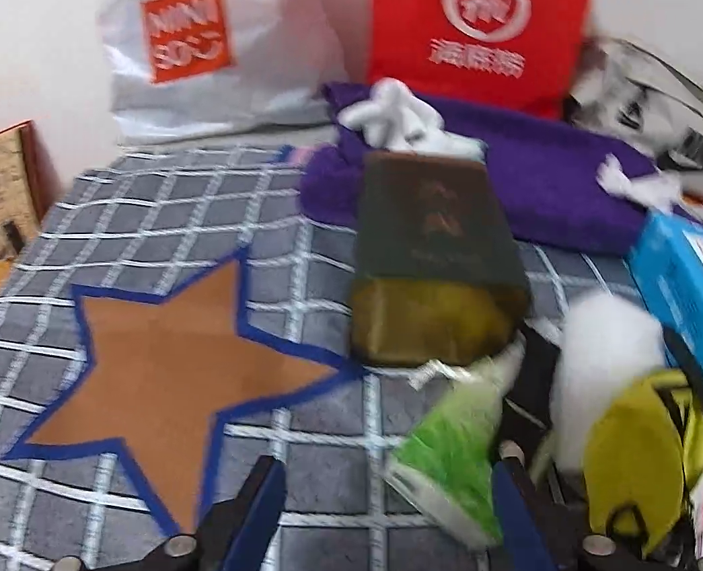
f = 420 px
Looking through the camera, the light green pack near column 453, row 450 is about 14.2 centimeters away.
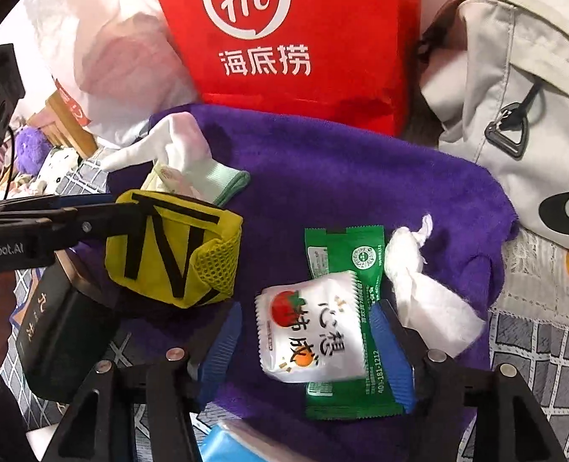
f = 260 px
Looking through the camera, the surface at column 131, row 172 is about 24.0 centimeters away.
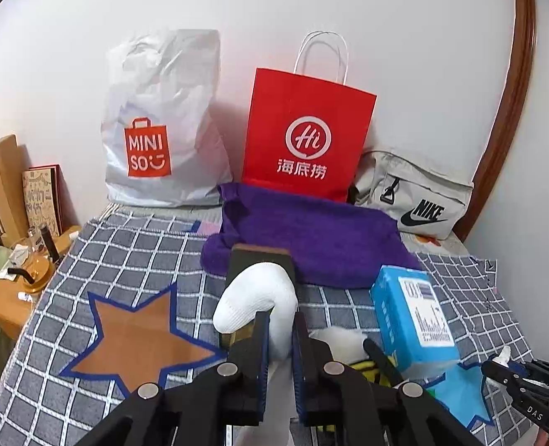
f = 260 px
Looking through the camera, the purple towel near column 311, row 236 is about 46.7 centimeters away.
